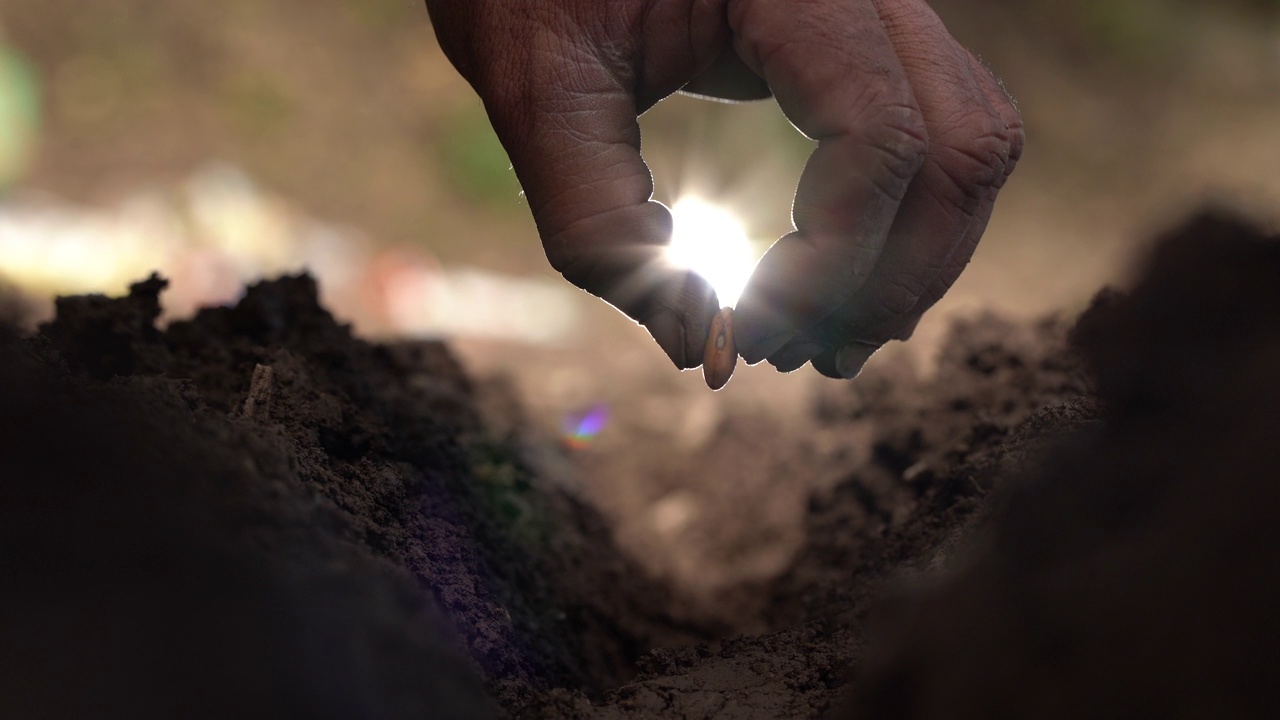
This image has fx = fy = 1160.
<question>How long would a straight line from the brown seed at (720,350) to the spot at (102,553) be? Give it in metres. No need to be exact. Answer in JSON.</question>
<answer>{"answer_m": 0.11}</answer>
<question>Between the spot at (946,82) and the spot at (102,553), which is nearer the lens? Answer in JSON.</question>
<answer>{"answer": "spot at (102,553)"}</answer>
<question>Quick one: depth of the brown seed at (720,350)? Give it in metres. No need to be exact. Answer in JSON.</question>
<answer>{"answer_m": 0.21}</answer>
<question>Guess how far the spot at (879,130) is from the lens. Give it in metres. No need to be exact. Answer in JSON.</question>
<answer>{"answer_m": 0.19}</answer>
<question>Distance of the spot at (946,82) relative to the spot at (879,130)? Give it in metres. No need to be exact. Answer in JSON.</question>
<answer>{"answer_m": 0.03}</answer>
